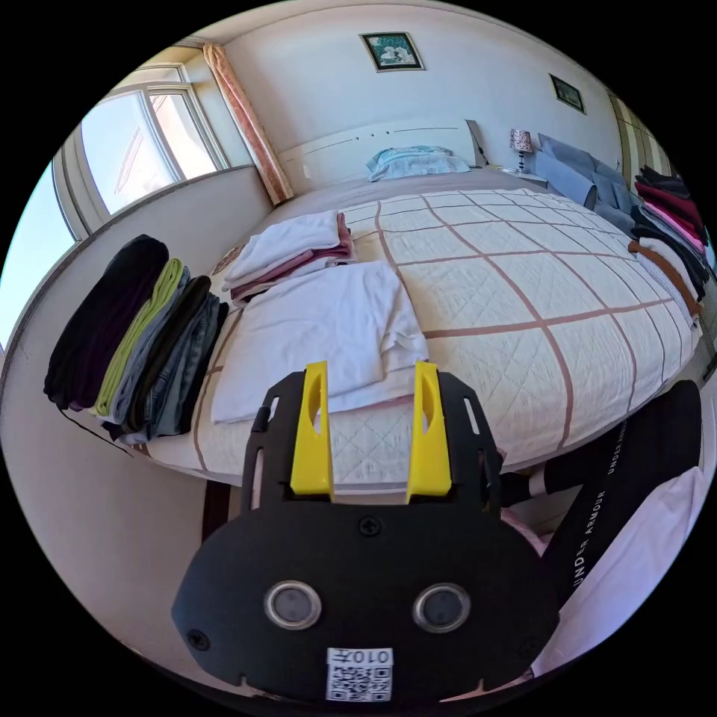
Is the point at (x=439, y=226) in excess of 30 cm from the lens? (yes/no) Yes.
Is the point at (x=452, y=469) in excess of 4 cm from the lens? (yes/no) Yes.
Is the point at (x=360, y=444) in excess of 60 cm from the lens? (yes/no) No.
